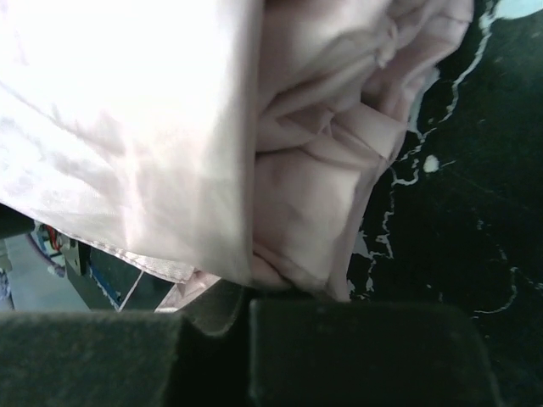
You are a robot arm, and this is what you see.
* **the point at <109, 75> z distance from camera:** 8.1 cm
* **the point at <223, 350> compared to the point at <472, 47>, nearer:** the point at <223, 350>
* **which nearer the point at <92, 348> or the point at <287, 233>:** the point at <92, 348>
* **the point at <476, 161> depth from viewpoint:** 9.3 cm
